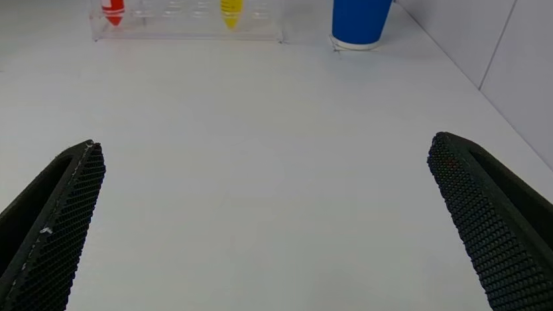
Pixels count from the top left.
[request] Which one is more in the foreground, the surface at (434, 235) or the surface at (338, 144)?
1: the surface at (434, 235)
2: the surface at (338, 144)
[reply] 1
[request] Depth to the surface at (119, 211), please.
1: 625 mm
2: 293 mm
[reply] 2
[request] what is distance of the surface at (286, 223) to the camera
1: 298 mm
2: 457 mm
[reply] 1
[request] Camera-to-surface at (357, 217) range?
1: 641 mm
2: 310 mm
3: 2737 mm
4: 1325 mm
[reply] 2
